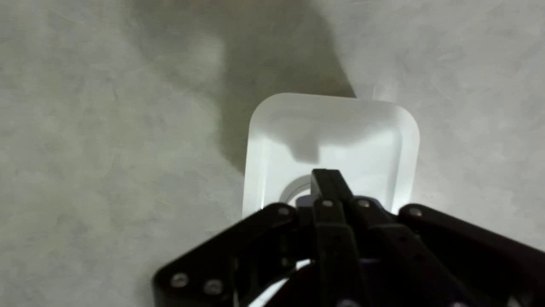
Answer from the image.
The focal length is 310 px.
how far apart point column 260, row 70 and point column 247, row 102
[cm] 4 cm.
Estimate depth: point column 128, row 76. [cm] 38 cm.
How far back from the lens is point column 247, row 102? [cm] 37 cm.
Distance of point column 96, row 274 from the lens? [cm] 45 cm.
